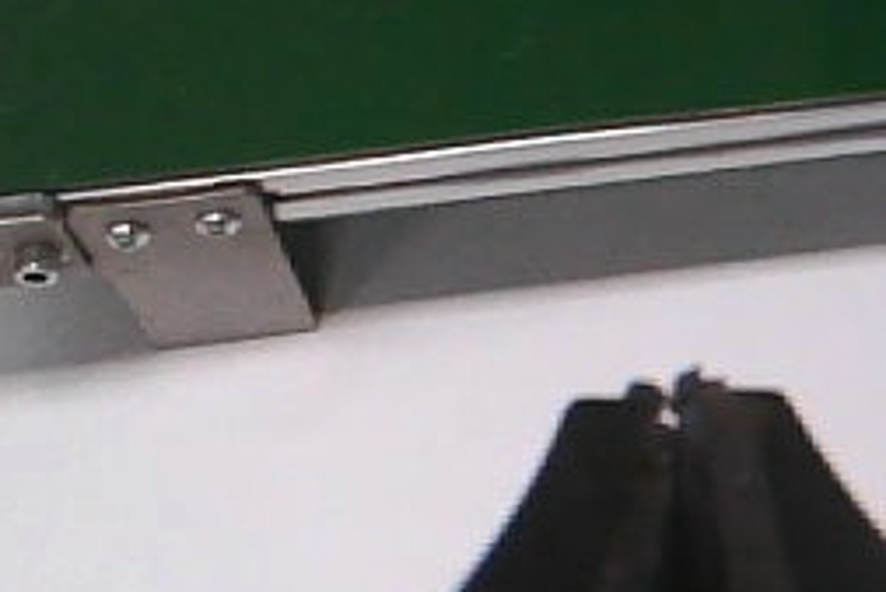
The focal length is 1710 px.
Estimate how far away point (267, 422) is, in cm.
35.2
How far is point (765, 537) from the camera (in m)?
0.096
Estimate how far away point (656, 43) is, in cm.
31.4
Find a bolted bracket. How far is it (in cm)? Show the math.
Position in the image: (197, 264)
Edges: (101, 275), (289, 257)
Span in pixels = sqrt((289 - 101)^2 + (275 - 257)^2) = 189 px
Physical span ≈ 3.4 cm
Distance from the camera = focal length * physical span / span in pixels = 1710 * 3.4 / 189 = 30.8 cm
